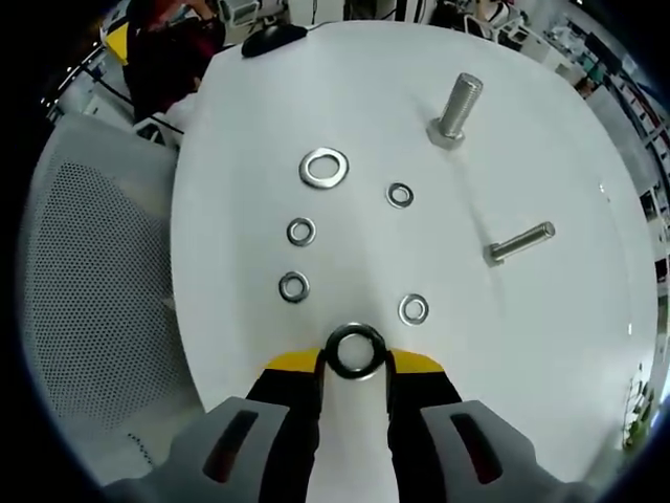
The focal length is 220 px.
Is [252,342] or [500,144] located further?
[500,144]

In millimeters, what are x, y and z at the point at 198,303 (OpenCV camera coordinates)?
(-102, 34, 131)

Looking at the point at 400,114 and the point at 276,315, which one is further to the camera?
the point at 400,114

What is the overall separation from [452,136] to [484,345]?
158 millimetres

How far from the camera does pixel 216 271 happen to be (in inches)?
5.38

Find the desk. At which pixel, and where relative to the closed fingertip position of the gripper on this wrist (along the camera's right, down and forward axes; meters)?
[263, 85], offset (-0.093, -0.254, 0.060)

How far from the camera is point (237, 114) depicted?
0.17m

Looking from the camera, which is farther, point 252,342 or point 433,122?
point 433,122

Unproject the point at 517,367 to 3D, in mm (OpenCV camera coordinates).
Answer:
(134, 85, 114)

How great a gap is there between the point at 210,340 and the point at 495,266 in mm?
207

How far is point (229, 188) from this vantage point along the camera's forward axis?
0.498 ft

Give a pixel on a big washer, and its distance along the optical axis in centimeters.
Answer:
(356, 333), 12.6 centimeters

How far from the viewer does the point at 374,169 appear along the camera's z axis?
15.2 centimetres

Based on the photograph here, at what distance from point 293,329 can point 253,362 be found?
0.118 ft

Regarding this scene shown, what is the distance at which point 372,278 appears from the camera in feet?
0.44

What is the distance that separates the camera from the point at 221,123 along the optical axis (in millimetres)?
172

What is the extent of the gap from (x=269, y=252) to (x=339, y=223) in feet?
0.16

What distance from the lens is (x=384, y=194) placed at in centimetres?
14.7

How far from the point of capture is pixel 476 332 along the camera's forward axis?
0.12 metres
